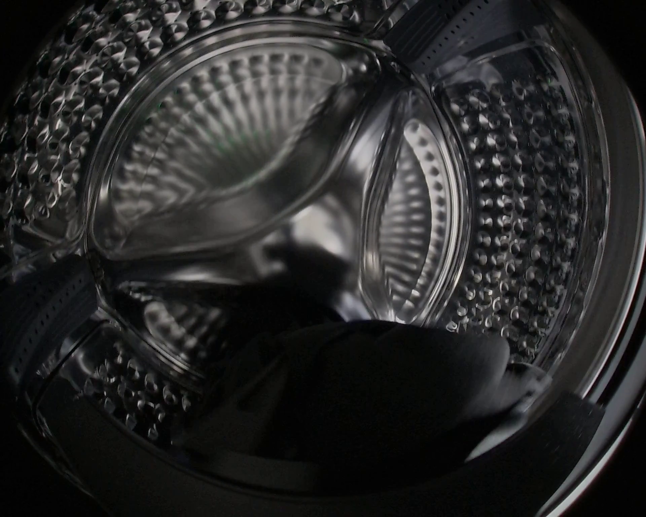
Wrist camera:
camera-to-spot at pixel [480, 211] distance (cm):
20
